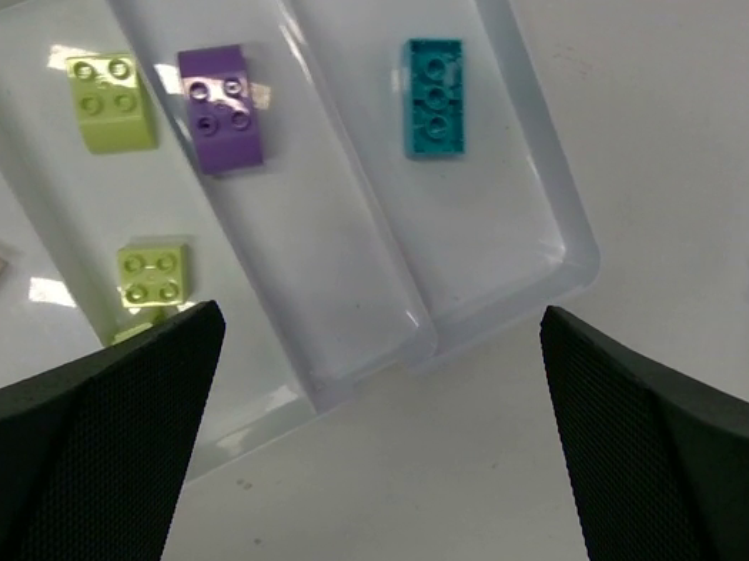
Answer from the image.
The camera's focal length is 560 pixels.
Would the purple lego at pixel (214, 77) be cut away before the middle if you cropped the photo bit by bit from its left side?
[A] no [B] yes
=> B
Where should a robot be, left or right of the purple lego at pixel (214, 77), to push it away from the side edge of the picture it's nearest?
[A] left [B] right
=> A
